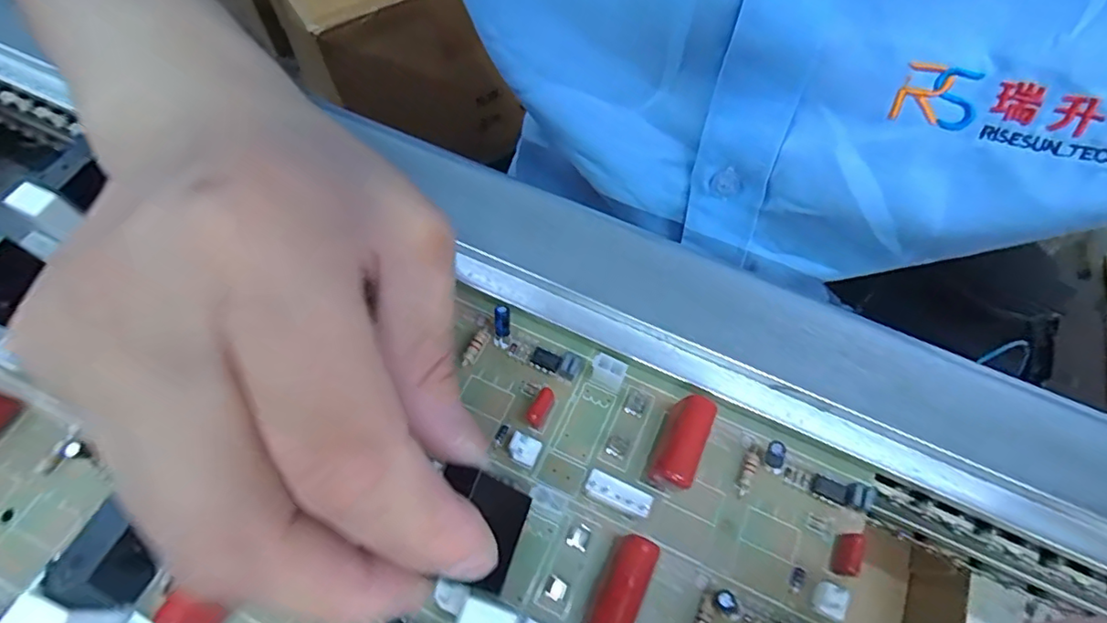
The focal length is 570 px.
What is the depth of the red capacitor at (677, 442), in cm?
17.3
